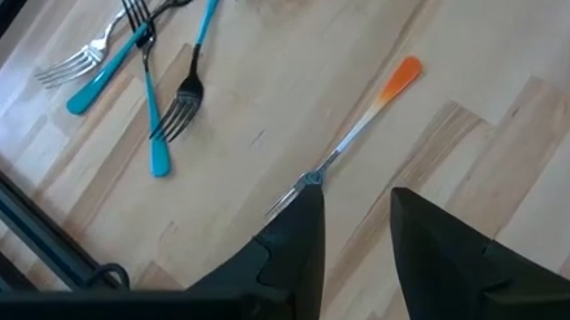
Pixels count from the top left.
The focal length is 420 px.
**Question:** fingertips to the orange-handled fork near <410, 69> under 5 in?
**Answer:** no

